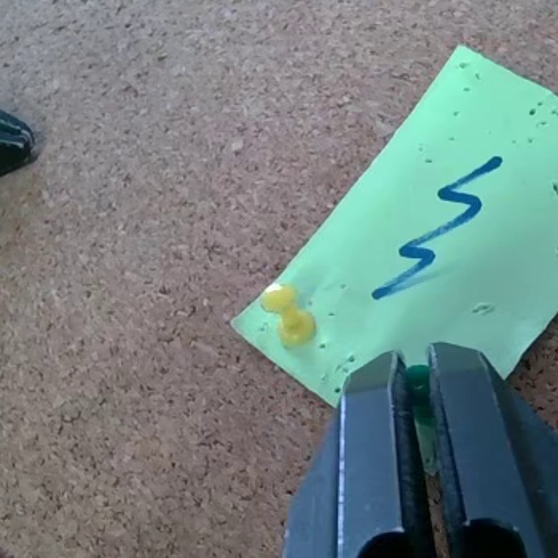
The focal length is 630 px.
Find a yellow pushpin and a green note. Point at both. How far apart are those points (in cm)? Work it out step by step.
Yellow pushpin: at (297, 326), depth ≈ 13.1 cm
Green note: at (496, 196), depth ≈ 13.9 cm
Offset in the image plane ≈ 5.2 cm
Depth offset = 13.9 - 13.1 = 0.8 cm
Distance = √(offset in the image plane² + depth offset²) = √(5.2² + 0.8²) = 5.3 cm
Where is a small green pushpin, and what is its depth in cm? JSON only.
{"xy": [418, 373], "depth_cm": 10.3}
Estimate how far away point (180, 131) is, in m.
0.164
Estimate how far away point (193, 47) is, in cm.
17.9
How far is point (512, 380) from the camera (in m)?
0.122
